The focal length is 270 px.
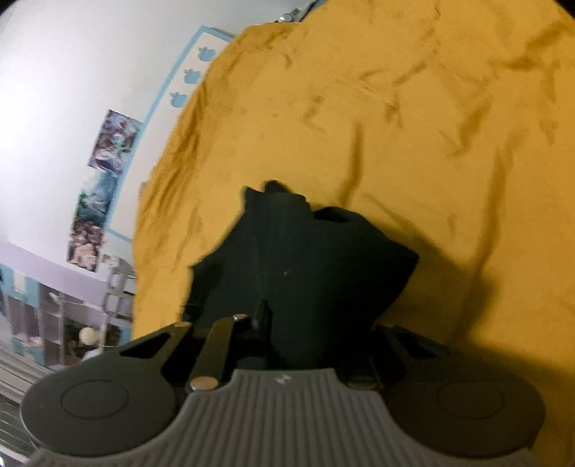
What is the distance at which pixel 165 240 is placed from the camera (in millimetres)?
1330

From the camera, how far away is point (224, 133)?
102.7cm

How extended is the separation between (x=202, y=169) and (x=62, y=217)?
5.098 feet

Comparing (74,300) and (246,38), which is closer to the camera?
(246,38)

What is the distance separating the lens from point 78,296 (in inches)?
67.88

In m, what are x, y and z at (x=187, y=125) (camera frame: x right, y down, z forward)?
(-0.549, -0.661, 1.338)

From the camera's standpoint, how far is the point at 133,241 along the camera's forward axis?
159.4 cm

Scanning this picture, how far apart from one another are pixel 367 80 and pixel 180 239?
0.916m

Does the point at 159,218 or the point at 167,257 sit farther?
the point at 159,218

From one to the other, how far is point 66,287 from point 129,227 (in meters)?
0.815

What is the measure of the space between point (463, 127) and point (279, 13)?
1.985 m

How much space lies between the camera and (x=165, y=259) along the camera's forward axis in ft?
3.755

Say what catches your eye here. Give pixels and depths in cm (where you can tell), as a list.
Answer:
- yellow bedspread (431,126): 15.7 cm
- dark garment (298,266)

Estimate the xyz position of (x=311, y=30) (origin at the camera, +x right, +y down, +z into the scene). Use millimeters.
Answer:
(70, -587, 569)

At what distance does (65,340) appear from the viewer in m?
2.032

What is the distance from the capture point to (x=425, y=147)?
0.160 m

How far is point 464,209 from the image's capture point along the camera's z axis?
4.95 inches

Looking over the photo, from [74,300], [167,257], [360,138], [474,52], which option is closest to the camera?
[474,52]
